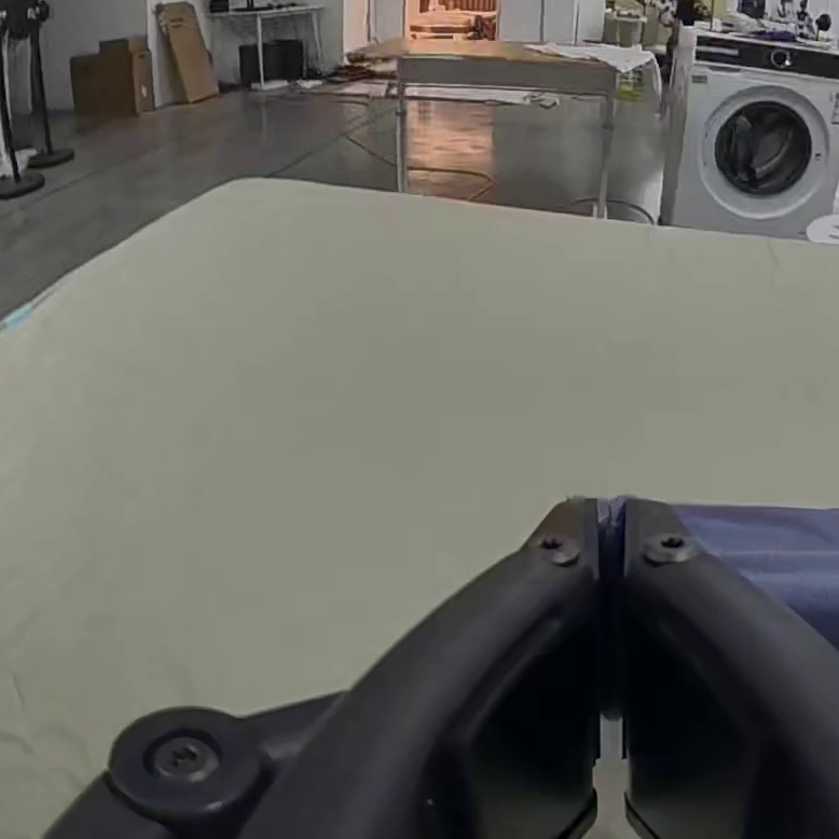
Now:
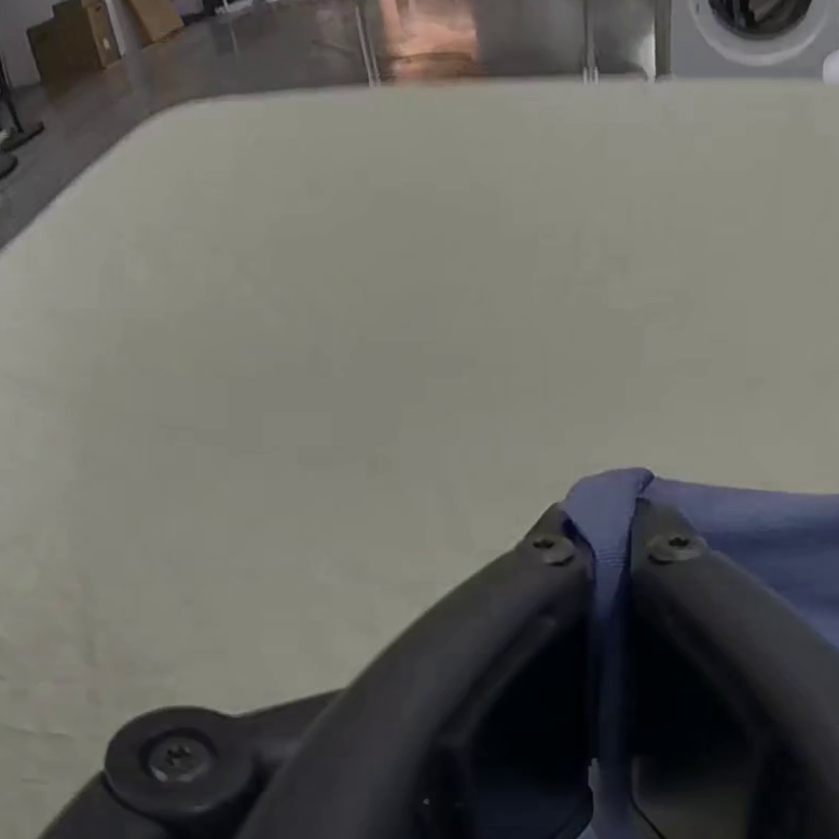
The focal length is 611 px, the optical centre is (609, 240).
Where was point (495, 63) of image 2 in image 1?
[509, 186]
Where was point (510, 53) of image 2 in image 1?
[524, 178]
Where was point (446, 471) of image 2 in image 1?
[492, 483]
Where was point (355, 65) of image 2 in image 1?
[380, 165]
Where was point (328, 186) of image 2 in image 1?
[393, 272]
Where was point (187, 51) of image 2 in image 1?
[218, 118]
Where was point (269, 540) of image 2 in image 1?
[352, 514]
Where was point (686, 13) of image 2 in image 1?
[693, 165]
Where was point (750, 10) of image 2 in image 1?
[752, 167]
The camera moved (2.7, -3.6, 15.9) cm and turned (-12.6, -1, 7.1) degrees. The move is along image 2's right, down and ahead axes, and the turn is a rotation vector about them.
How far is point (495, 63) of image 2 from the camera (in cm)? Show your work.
Same point in image 1: (509, 186)
Lens distortion: small
Without the rotation = (509, 186) rotated by (12.6, 1, -7.1) degrees = (501, 59)
Disparity in x = 501 - 495 = 6 px, too small to triangulate
Depth ≈ 272.6 cm
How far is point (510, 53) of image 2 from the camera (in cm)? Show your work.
Same point in image 1: (524, 178)
Lens distortion: small
Without the rotation = (524, 178) rotated by (12.6, 1, -7.1) degrees = (515, 49)
Disparity in x = 515 - 510 = 5 px, too small to triangulate
Depth ≈ 282.1 cm
